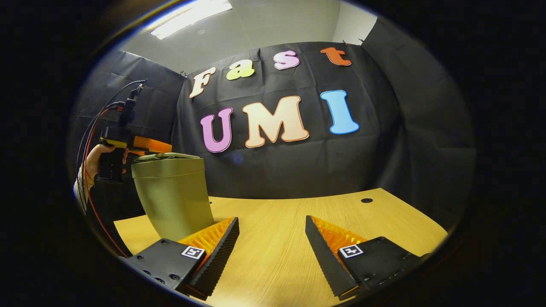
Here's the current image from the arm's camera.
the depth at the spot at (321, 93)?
70.6 cm
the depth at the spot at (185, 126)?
96.8 cm
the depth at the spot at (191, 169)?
34.0 cm
